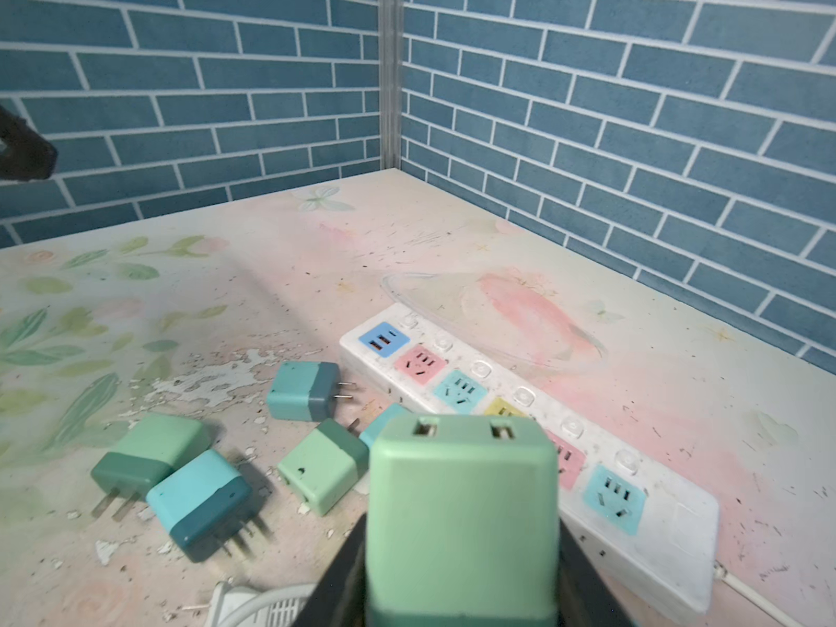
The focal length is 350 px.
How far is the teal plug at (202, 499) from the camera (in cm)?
20.6
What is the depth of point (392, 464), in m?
0.070
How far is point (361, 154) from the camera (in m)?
0.765
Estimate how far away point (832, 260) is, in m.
0.406
